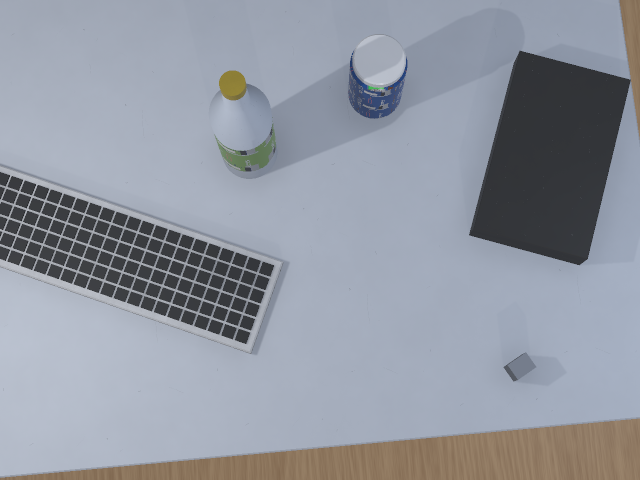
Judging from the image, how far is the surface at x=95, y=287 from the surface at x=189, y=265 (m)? Approx. 0.13 m
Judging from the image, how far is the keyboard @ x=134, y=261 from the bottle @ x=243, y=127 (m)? Approx. 0.28 m
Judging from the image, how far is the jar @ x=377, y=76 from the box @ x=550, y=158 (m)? Approx. 0.26 m
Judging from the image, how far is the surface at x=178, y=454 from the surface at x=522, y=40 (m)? Approx. 0.74 m
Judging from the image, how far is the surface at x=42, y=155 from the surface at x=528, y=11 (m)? Approx. 0.71 m
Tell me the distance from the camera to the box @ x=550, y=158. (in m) Approx. 1.53 m
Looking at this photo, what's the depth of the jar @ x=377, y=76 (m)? Approx. 1.45 m
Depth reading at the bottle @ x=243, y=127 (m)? Approx. 1.37 m
